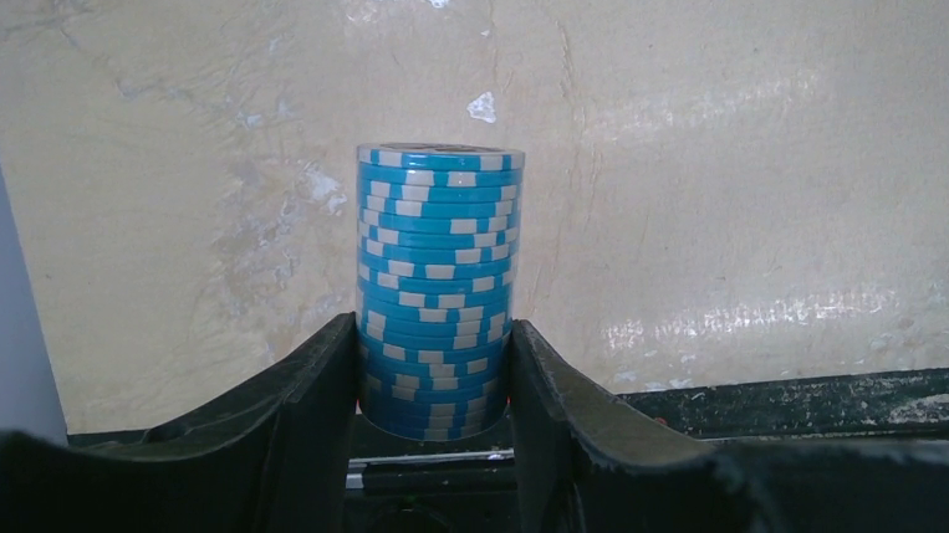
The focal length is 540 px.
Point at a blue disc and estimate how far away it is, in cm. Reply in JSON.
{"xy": [424, 178], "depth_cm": 11.3}
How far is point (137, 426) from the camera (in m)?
0.384
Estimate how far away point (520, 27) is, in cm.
30.3
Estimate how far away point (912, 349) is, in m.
0.294
